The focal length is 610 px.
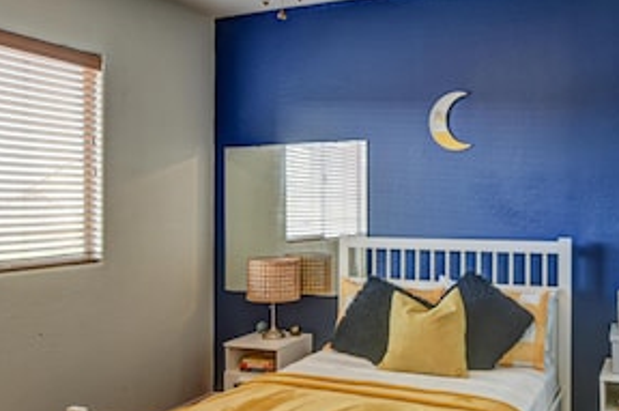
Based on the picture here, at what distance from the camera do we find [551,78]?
11.1 feet

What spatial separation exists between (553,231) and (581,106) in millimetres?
741

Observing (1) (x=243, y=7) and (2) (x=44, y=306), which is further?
(1) (x=243, y=7)

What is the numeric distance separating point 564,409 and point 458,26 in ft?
7.66

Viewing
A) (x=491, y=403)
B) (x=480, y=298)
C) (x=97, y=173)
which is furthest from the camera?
(x=97, y=173)

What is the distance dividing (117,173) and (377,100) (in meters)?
1.64

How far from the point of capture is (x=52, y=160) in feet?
11.9

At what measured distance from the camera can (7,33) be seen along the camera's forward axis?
3.33m

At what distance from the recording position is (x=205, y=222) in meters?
4.59

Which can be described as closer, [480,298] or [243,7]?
[480,298]

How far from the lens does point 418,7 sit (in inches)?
150

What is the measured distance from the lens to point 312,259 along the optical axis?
4.23m

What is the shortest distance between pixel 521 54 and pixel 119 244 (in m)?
2.66

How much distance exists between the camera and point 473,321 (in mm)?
3107

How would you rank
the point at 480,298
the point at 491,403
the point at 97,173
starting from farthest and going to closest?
the point at 97,173
the point at 480,298
the point at 491,403

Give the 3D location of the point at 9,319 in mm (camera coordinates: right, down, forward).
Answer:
(-1418, 545, 3370)

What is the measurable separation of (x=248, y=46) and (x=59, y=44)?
1.34 metres

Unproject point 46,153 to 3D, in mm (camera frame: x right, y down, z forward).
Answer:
(-1358, -288, 3586)

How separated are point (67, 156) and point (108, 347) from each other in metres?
1.12

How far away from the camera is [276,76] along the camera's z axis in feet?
14.5

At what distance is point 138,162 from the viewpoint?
4.08 metres

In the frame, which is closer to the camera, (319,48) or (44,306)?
(44,306)

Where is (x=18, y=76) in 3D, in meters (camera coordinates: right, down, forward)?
(-1.44, -0.67, 3.42)
